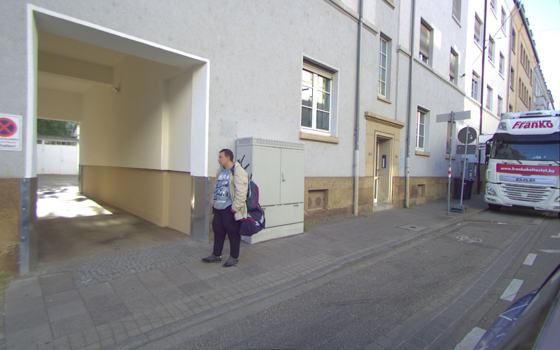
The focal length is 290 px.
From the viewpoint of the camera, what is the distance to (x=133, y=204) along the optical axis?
25.5ft

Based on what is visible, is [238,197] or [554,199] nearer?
[238,197]

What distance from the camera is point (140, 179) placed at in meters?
7.40

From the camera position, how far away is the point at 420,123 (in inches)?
473

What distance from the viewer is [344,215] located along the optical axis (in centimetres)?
800

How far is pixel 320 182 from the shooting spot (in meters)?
7.24

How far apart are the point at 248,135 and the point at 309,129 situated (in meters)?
2.37

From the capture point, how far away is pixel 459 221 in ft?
27.1

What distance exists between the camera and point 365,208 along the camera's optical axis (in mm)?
8773

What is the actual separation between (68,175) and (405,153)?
2375 cm

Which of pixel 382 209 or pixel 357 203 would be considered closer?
pixel 357 203

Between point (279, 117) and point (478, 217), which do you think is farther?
point (478, 217)

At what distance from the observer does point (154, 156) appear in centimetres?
650

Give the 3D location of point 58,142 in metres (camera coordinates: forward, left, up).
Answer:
(24.13, 18.13, 2.37)

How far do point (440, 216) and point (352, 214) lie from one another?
2.71 m

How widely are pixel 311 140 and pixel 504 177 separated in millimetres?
8288

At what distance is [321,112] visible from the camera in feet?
26.8

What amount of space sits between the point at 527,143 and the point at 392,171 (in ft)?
16.3

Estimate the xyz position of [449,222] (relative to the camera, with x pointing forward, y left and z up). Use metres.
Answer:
(7.88, -4.72, -1.33)

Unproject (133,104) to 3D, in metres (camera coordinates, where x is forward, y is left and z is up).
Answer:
(7.57, 3.74, 1.69)

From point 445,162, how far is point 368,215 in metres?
7.96

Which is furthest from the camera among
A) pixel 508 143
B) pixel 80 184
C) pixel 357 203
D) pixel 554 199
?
pixel 80 184

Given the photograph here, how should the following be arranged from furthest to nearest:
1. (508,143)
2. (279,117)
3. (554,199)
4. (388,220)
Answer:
(508,143)
(554,199)
(388,220)
(279,117)
